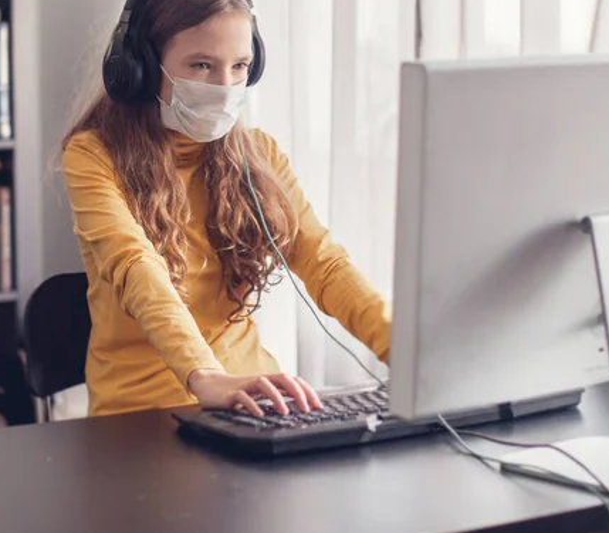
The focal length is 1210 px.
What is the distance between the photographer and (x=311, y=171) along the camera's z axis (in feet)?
8.05

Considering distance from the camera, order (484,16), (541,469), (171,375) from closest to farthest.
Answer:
(541,469), (171,375), (484,16)

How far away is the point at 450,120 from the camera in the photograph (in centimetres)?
99

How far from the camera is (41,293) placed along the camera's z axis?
1758mm

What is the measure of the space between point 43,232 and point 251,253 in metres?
1.28

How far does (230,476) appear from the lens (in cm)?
117

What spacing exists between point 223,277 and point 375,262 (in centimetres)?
72

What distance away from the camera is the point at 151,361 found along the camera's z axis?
168cm

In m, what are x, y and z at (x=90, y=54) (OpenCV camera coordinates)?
(-0.48, -0.48, 2.73)

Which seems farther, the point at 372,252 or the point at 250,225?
the point at 372,252

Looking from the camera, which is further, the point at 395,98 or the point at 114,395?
the point at 395,98

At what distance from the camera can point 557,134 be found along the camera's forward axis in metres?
1.05

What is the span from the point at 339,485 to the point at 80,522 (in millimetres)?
245

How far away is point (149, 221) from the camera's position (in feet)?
5.52

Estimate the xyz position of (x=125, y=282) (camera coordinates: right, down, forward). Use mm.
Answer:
(-226, 20, 1533)

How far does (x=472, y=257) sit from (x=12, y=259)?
174 cm

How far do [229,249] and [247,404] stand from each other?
0.50 meters

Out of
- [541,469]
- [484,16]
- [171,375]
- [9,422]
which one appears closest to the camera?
[541,469]

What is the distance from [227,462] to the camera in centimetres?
121

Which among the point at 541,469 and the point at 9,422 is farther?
the point at 9,422

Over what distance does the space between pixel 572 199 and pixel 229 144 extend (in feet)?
2.67

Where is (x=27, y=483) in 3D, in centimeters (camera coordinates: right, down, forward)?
(-26, 20, 115)

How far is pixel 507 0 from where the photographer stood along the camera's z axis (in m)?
2.19
